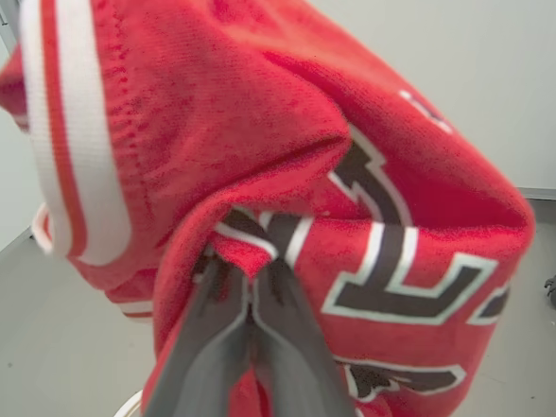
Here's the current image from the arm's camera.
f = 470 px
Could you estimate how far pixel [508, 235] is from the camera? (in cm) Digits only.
10.6

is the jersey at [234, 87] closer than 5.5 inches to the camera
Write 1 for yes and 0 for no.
1

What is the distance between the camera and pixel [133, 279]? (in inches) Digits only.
4.4

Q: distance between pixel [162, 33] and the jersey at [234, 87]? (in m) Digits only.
0.017

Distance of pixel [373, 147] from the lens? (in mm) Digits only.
101

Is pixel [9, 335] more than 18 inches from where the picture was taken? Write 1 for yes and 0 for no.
1

